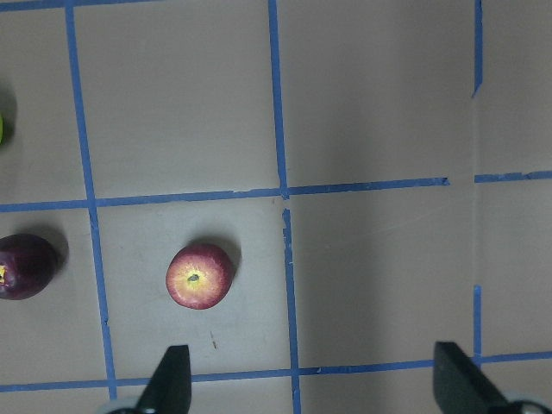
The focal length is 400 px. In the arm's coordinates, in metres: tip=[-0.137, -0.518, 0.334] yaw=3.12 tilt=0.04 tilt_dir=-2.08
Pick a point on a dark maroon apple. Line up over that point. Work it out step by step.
Dark maroon apple: at (26, 265)
Where the gripper would land: (285, 232)
Gap right in the picture ≈ -0.295 m
Gap up in the picture ≈ -0.022 m
Picture right, in the arm's axes = (cos(yaw), sin(yaw)) = (cos(3.12), sin(3.12)) = (-1.000, 0.022)
Picture up, in the arm's axes = (-sin(yaw), cos(yaw)) = (-0.022, -1.000)
Move = gap right × picture right + gap up × picture up = -0.295 × (-1.000, 0.022) + (-0.022) × (-0.022, -1.000) = (0.295, 0.016) m
New position = tip + move = (-0.137, -0.518) + (0.295, 0.016) = (0.158, -0.502) m
Distance to move = √(0.295² + 0.016²) = 0.295 m
Already lined up (within 0.02 m)? 0.295 ≥ 0.02, so no
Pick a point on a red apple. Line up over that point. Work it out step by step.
Red apple: at (198, 276)
Where the gripper would land: (285, 232)
Gap right in the picture ≈ -0.100 m
Gap up in the picture ≈ -0.039 m
Picture right, in the arm's axes = (cos(yaw), sin(yaw)) = (cos(3.12), sin(3.12)) = (-1.000, 0.022)
Picture up, in the arm's axes = (-sin(yaw), cos(yaw)) = (-0.022, -1.000)
Move = gap right × picture right + gap up × picture up = -0.100 × (-1.000, 0.022) + (-0.039) × (-0.022, -1.000) = (0.101, 0.037) m
New position = tip + move = (-0.137, -0.518) + (0.101, 0.037) = (-0.036, -0.481) m
Distance to move = √(0.101² + 0.037²) = 0.108 m
Already lined up (within 0.02 m)? 0.108 ≥ 0.02, so no
